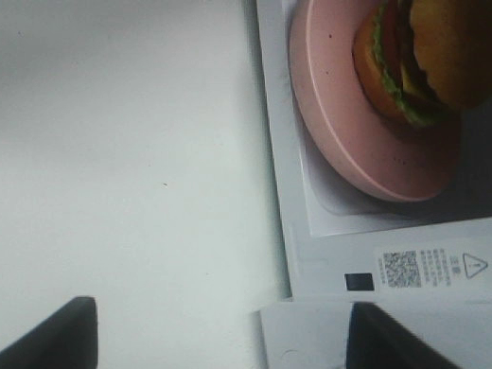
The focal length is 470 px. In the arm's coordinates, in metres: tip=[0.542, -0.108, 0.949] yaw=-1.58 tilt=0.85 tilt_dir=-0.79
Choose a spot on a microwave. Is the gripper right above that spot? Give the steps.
Microwave: pixel (448, 295)
Going straight down, the gripper lands at: (12, 317)
Gap right in the image ≈ 0.152 m
Gap up in the image ≈ 0.012 m
Image right, in the arm's axes = (cos(yaw), sin(yaw)) = (cos(-1.58), sin(-1.58)) = (-0.009, -1.000)
Image up, in the arm's axes = (-sin(yaw), cos(yaw)) = (1.000, -0.009)
Move = gap right × image right + gap up × image up = 0.152 × (-0.009, -1.000) + 0.012 × (1.000, -0.009) = (0.011, -0.152) m
Goal = tip + move = (0.542, -0.108) + (0.011, -0.152) = (0.553, -0.260) m
Length of the move = √(0.011² + (-0.152)²) = 0.152 m
Lined up (within 0.02 m)? 0.152 ≥ 0.02, so no
